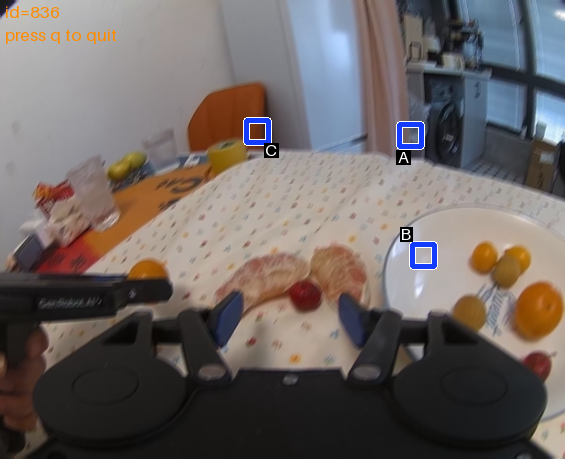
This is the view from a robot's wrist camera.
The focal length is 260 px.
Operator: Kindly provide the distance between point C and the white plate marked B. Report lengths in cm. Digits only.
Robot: 90.8
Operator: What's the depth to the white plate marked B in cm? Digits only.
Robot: 20.2
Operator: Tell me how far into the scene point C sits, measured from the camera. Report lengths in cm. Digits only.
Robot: 97.3
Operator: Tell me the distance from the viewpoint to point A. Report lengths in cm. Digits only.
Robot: 125.3
